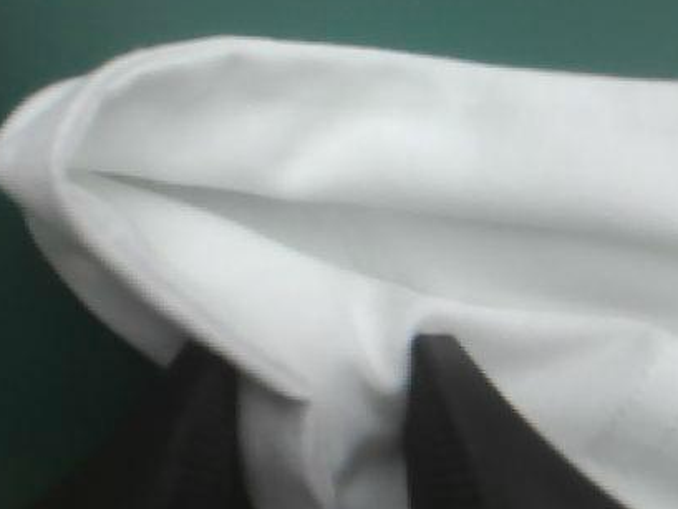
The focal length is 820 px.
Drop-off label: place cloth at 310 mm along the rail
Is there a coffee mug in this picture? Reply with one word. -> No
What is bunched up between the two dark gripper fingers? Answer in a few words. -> White cloth
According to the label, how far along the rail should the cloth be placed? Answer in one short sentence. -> The cloth should be placed at 310 mm along the rail.
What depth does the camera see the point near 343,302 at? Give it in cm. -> 11.3 cm
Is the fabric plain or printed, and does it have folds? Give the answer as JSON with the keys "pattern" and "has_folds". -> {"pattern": "plain", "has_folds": true}
